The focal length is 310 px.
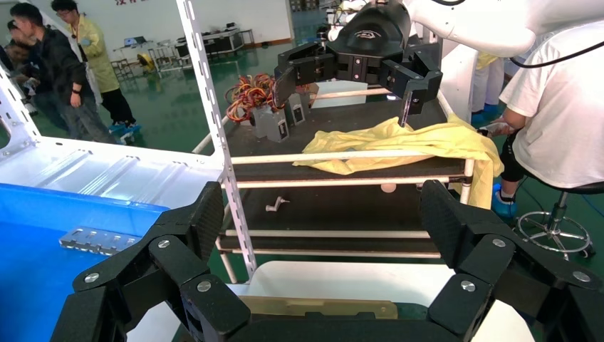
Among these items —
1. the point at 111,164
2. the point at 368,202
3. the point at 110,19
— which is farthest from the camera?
the point at 110,19

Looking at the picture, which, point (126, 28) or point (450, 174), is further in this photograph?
point (126, 28)

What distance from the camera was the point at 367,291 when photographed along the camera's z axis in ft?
2.430

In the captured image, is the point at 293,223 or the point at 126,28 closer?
the point at 293,223

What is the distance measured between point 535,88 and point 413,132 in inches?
20.63

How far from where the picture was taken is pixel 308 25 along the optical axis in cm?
571.2

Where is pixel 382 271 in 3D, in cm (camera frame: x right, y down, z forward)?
(20.2, 24.5, 78.5)

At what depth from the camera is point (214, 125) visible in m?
0.621

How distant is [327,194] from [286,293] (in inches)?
39.39

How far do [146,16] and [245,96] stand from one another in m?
5.252

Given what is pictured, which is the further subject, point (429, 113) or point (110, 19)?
point (110, 19)

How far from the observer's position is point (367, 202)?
1.627 meters

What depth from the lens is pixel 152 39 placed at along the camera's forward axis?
566.8cm

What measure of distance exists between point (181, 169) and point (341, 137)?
0.800m

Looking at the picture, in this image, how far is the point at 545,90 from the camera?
1.203 metres

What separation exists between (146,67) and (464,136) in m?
6.180

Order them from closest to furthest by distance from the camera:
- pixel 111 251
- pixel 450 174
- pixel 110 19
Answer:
pixel 111 251 < pixel 450 174 < pixel 110 19

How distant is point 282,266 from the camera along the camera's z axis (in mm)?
807

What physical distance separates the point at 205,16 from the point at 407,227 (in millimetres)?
5805

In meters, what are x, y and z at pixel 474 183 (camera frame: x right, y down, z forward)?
(0.637, 0.032, 1.147)

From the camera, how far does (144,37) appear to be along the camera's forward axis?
18.505 feet

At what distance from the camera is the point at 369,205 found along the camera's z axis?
1.604 m

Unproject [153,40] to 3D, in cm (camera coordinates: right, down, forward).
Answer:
(-275.1, -248.3, 567.3)
